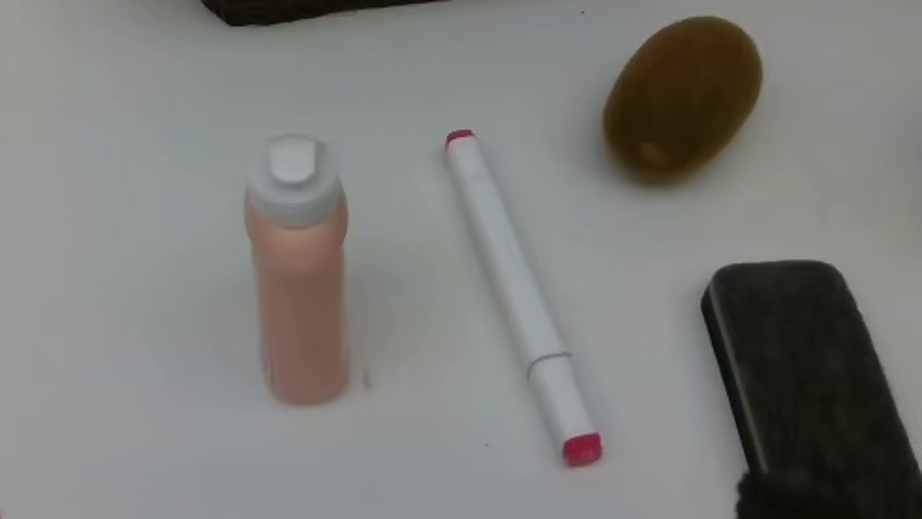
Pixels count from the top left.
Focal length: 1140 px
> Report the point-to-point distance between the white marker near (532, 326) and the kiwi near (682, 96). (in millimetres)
Roughly 115 mm.
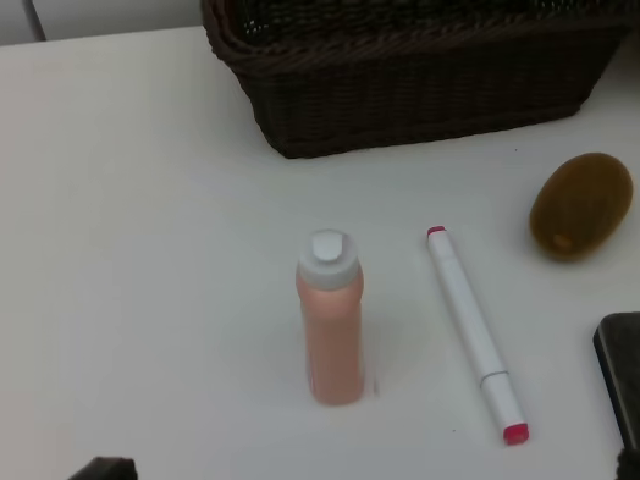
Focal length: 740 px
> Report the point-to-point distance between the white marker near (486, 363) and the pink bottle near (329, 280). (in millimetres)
Roughly 129 mm.
